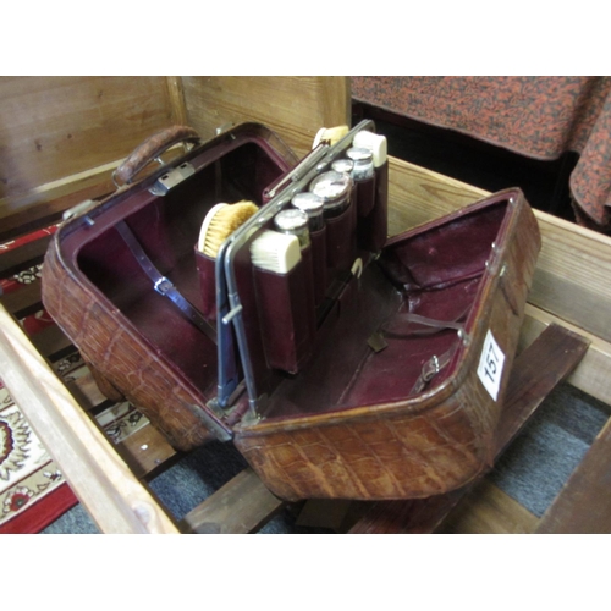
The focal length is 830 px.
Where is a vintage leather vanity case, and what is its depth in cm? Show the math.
Pixel: (303, 323)
Opposite edges: (50, 249), (505, 374)
Size in pixels = sqrt((505 - 50)^2 + (374 - 249)^2) = 472 px
Actual size ≈ 48.5 cm
Depth = focal length * actual size / size in pixels = 830 * 48.5 / 472 = 85.3 cm
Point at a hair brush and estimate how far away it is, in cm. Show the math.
Pixel: (223, 225)
Opposite edges: (198, 248), (247, 201)
Size in pixels = sqrt((247 - 198)^2 + (248 - 201)^2) = 68 px
Actual size ≈ 6.3 cm
Depth = focal length * actual size / size in pixels = 830 * 6.3 / 68 = 76.9 cm
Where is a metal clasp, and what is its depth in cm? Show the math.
Pixel: (172, 179)
Opposite edges: (150, 192), (192, 166)
Size in pixels = sqrt((192 - 150)^2 + (192 - 166)^2) = 49 px
Actual size ≈ 5.5 cm
Depth = focal length * actual size / size in pixels = 830 * 5.5 / 49 = 93.2 cm
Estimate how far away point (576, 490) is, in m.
0.819
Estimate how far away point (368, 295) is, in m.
0.962
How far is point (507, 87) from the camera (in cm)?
97.5
